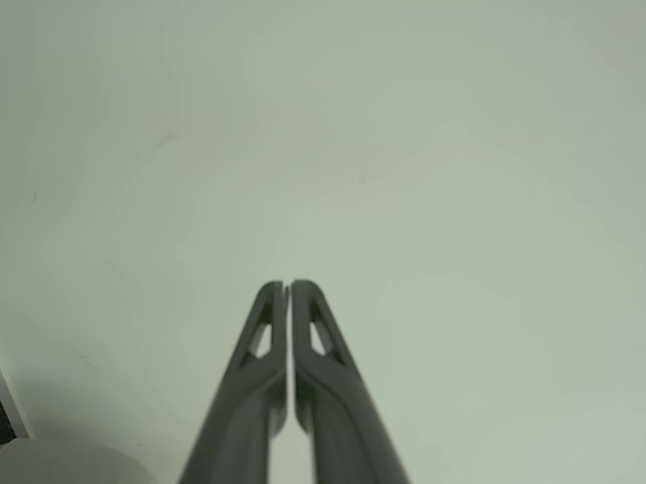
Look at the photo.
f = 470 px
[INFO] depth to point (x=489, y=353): 0.754 m.
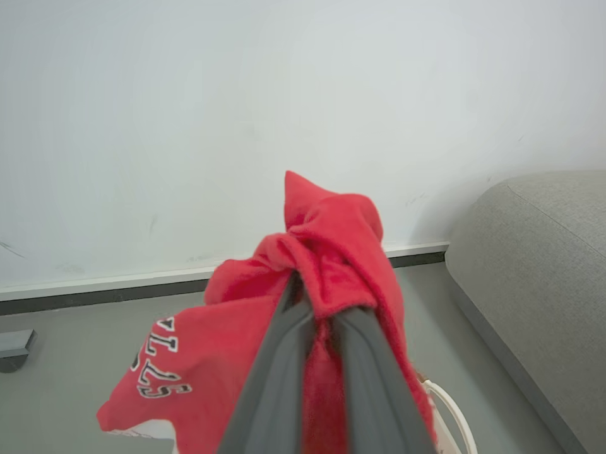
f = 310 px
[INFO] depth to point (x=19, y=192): 0.534 m.
